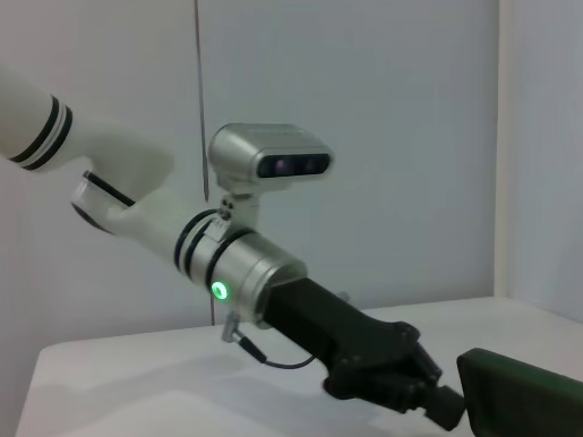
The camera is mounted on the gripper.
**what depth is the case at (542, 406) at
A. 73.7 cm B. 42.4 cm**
B

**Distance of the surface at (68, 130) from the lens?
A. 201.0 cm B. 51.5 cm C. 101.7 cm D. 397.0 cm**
B

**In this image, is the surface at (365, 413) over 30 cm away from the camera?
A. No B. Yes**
B

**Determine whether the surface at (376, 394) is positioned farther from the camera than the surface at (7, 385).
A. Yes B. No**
B

